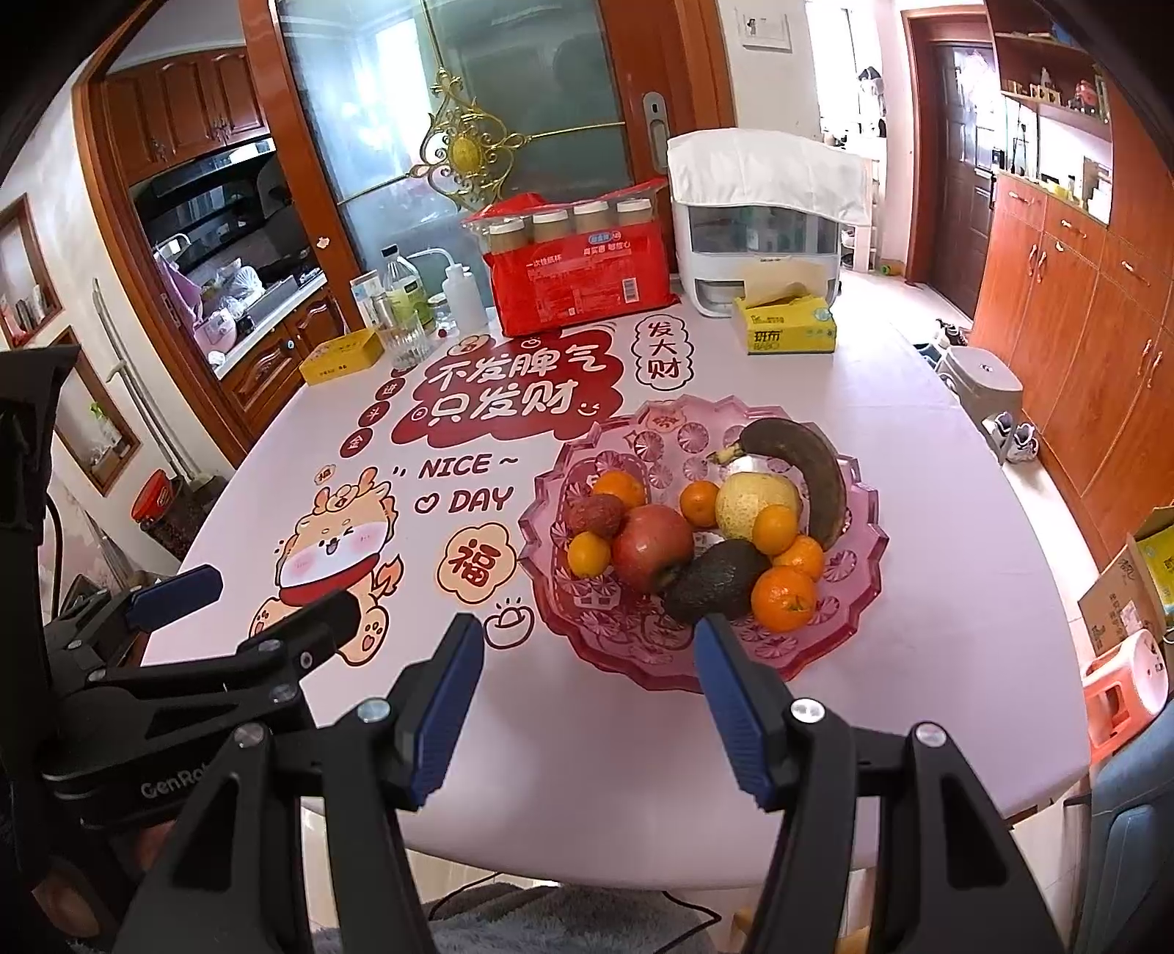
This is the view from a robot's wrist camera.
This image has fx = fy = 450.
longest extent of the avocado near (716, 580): 81 millimetres.
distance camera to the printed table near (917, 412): 443 millimetres.
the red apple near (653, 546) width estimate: 66 millimetres.
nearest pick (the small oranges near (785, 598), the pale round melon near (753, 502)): The small oranges.
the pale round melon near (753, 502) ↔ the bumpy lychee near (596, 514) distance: 116 millimetres.
